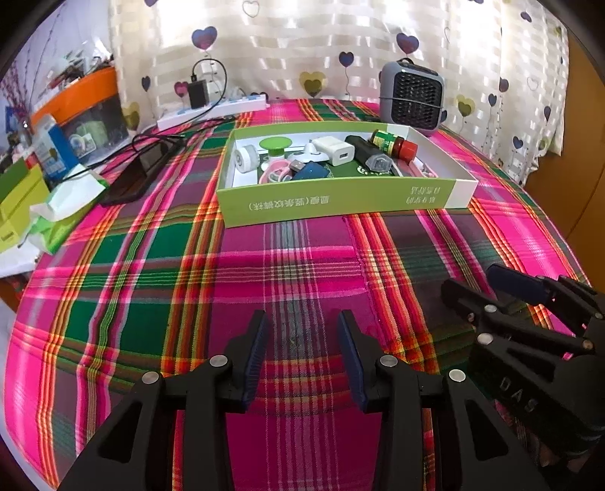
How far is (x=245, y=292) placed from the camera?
13.8 cm

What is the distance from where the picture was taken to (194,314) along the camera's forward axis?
0.127 metres

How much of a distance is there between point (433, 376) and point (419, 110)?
0.397m

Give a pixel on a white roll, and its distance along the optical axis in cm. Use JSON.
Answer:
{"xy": [245, 158], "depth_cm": 21.0}

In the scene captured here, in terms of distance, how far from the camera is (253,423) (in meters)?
0.089

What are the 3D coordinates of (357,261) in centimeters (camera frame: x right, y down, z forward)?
(3.7, 0.4, 15.4)

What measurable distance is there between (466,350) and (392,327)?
0.174 feet

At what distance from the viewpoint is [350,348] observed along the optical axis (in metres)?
0.088

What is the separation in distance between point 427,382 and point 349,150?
232 mm

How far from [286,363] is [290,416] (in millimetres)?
28

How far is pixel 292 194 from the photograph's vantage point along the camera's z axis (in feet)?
0.521

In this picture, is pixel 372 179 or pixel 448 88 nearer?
pixel 372 179

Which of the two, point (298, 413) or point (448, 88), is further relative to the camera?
point (448, 88)

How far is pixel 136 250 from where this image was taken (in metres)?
0.162

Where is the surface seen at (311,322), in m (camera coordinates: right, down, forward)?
(0.005, 0.036, 0.126)

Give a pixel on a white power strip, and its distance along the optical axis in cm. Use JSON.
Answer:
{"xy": [216, 112], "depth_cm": 40.3}

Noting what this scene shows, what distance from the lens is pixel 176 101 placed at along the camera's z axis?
1.460ft

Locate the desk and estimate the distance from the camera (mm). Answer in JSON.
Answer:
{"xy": [159, 264], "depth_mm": 152}

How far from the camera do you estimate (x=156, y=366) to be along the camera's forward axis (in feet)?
0.341

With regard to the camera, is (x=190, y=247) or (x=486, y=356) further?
(x=190, y=247)

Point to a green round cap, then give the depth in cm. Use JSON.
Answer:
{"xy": [276, 143], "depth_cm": 21.0}
